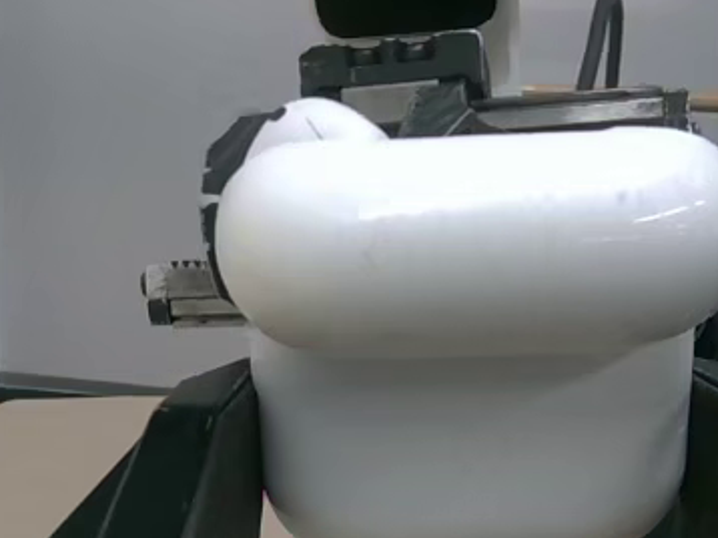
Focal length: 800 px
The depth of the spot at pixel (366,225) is 7.1 cm.
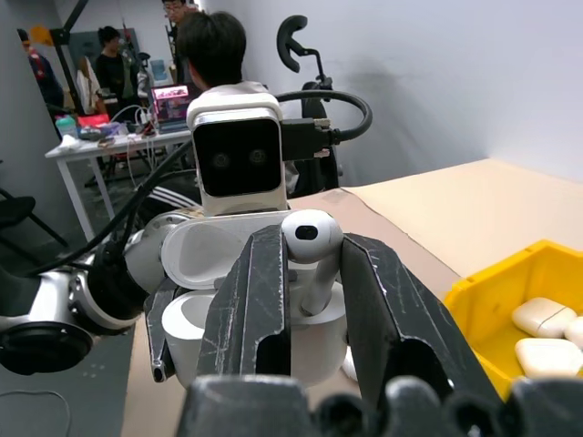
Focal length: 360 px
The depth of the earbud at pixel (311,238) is 9.6 cm.
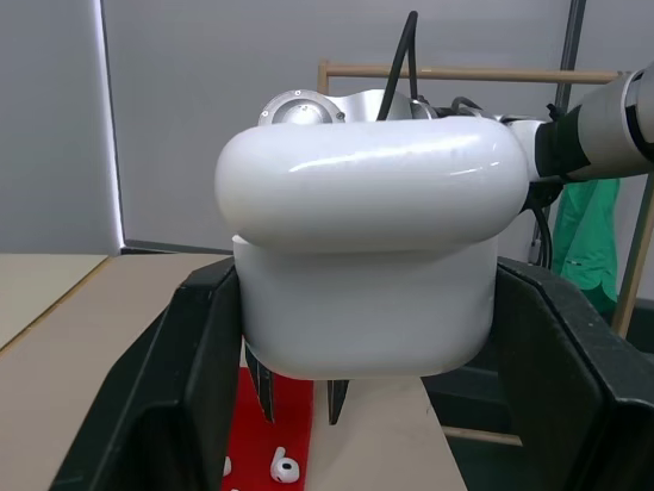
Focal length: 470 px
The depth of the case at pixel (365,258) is 8.3 cm.
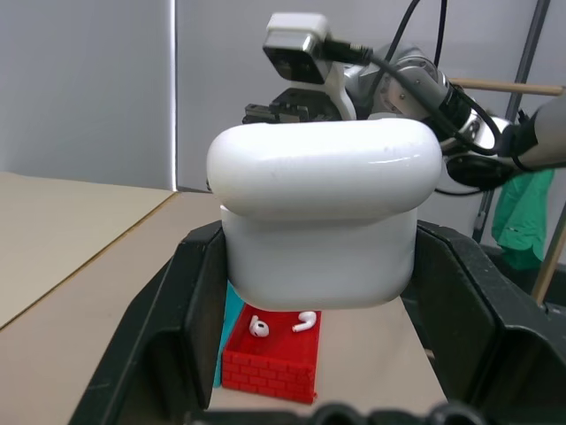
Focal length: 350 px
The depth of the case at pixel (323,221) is 8.3 cm.
